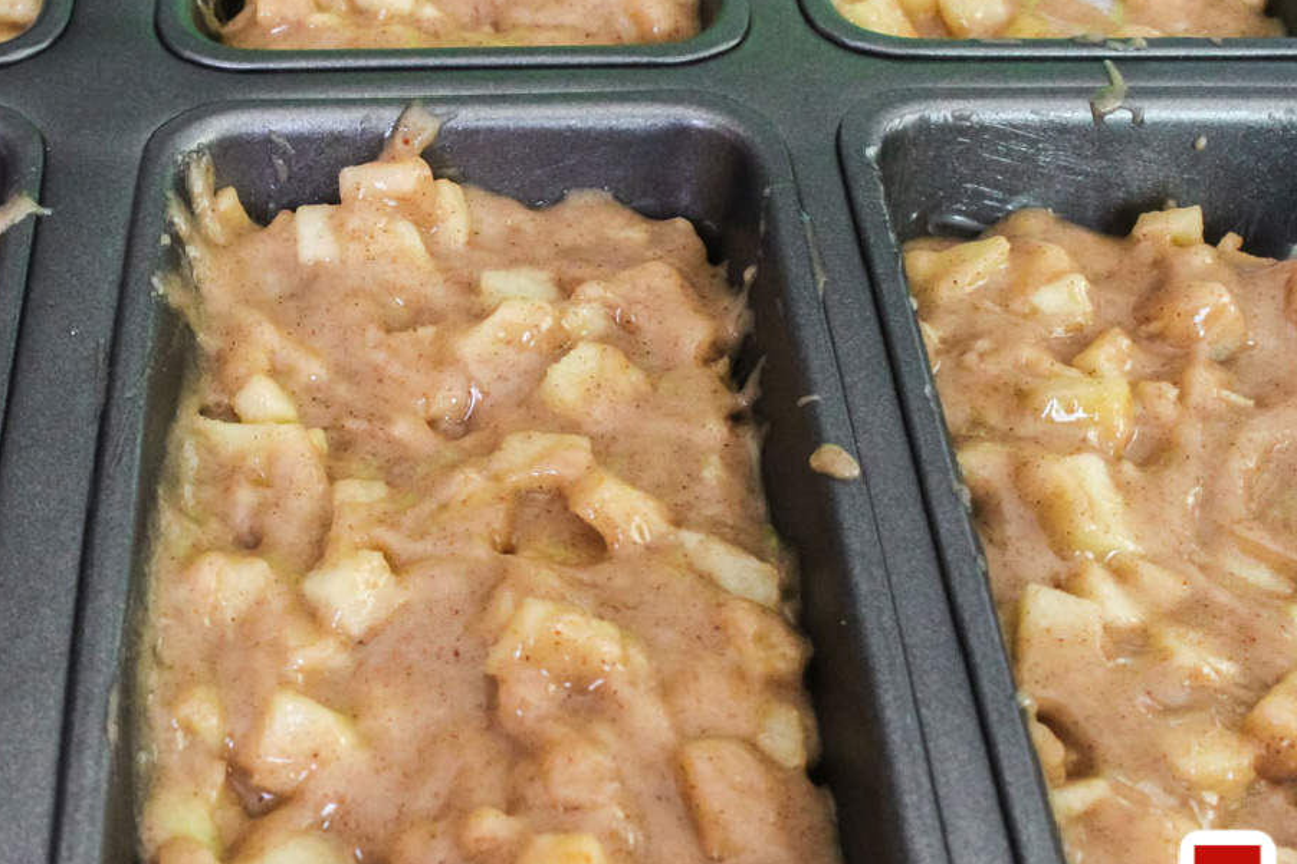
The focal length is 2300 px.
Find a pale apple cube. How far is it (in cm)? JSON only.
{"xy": [558, 644], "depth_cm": 19.6}
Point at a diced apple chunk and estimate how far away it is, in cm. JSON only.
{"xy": [1079, 503], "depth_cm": 20.8}
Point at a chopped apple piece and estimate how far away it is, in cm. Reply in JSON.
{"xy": [296, 741], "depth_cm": 19.3}
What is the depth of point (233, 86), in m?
0.241
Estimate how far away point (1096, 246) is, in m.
0.241
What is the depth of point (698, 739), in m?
0.195
